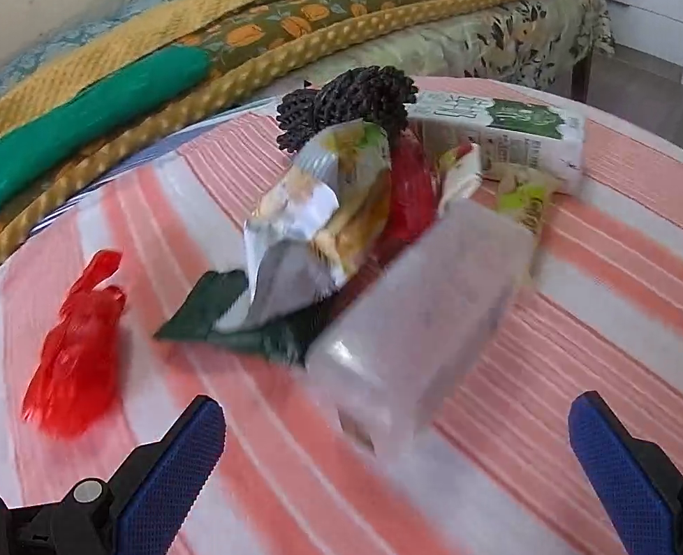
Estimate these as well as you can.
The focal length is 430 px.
Which is closer to where the photo was taken from, the surface at (125, 519) or the surface at (140, 149)? The surface at (125, 519) is nearer.
From where this photo was taken, how far away is the surface at (306, 229) (millimetres)? 160 mm or so.
How much distance separates the camera from the surface at (457, 45) (millimetres)? Its depth is about 613 mm.
